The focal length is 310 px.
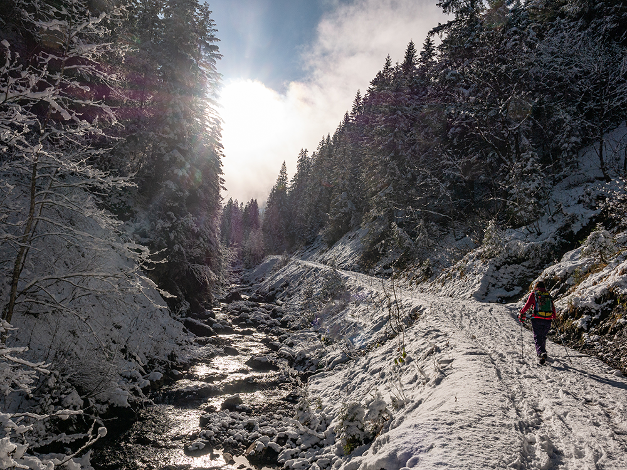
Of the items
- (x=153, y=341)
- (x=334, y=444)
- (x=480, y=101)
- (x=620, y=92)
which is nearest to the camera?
(x=334, y=444)

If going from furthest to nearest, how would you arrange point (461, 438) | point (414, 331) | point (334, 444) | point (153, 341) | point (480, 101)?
point (480, 101)
point (153, 341)
point (414, 331)
point (334, 444)
point (461, 438)

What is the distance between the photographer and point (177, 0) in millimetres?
17125

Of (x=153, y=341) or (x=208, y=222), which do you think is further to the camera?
(x=208, y=222)

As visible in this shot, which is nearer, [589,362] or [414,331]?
[589,362]

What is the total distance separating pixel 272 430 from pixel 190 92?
17.5 meters

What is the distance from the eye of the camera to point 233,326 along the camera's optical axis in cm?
1784

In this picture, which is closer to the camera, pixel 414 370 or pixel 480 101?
pixel 414 370

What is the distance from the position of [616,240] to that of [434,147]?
17.6 meters

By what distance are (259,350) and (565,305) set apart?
11.6 metres

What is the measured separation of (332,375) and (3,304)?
29.4 feet

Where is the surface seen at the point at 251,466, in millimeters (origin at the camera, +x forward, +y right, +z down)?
(6770, -1353, 5075)

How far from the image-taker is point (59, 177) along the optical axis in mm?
11203

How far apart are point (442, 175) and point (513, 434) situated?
21.8 metres

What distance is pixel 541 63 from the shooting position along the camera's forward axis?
787 inches

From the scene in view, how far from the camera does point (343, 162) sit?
4409 centimetres

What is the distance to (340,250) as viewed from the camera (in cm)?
3431

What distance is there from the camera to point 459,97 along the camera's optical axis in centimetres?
2281

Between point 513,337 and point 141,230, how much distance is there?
51.3ft

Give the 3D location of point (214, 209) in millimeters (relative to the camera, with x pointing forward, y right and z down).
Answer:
(20516, -6598, -1686)

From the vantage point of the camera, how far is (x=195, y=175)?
17.6m

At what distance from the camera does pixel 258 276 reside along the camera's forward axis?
143 feet

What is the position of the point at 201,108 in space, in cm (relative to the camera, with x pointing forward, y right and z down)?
(1898, -688, -776)
